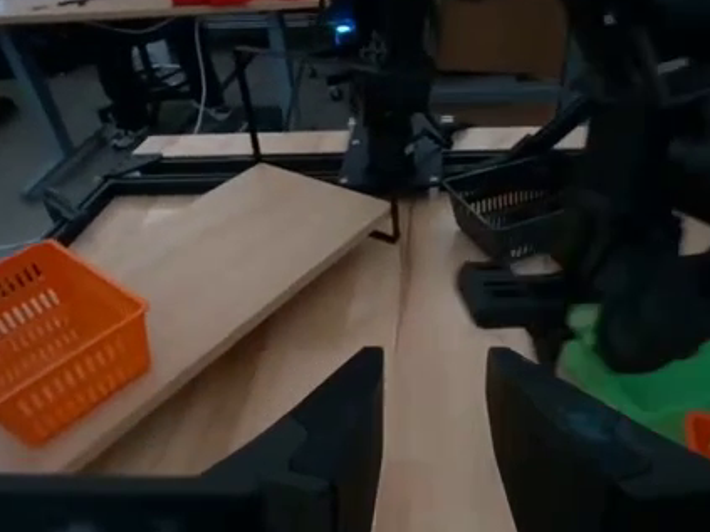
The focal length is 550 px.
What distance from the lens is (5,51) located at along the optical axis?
8.556ft

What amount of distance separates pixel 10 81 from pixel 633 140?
4338mm

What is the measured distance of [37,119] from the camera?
2853 mm

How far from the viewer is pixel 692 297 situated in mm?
270

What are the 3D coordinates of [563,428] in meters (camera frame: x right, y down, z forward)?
(0.027, 0.021, 0.069)

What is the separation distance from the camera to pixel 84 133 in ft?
10.387

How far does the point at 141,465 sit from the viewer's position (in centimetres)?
39.2

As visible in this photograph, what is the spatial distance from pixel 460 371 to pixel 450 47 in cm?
210.6

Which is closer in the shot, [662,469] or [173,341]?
[662,469]

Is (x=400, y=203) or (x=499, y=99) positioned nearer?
(x=400, y=203)

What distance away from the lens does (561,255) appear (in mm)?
329

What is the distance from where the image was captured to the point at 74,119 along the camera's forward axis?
3292mm

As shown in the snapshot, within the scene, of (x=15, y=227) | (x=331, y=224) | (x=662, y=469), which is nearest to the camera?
(x=662, y=469)

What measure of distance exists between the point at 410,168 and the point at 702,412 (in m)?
0.424

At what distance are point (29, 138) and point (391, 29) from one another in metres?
3.372

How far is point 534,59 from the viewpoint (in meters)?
2.191

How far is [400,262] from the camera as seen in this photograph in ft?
1.830

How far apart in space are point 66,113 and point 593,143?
3.687m

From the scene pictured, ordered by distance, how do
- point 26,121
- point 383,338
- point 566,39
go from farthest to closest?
1. point 26,121
2. point 566,39
3. point 383,338

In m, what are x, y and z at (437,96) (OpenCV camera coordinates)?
(0.355, -0.723, 2.323)

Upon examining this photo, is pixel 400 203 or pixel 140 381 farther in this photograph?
pixel 400 203

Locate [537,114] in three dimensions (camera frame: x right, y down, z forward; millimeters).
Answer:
(758, -624, 2212)

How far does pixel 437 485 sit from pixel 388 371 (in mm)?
108
